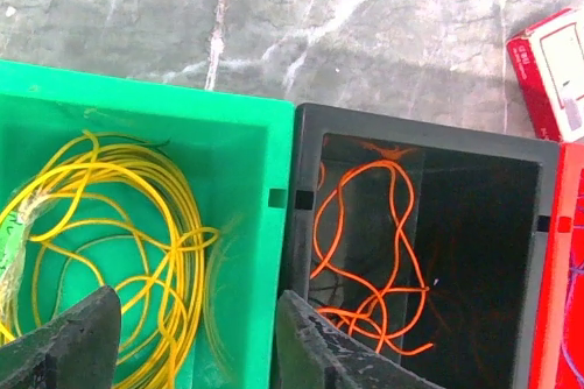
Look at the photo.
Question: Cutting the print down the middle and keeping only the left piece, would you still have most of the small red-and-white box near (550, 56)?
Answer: no

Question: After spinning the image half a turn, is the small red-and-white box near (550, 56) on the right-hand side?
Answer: no

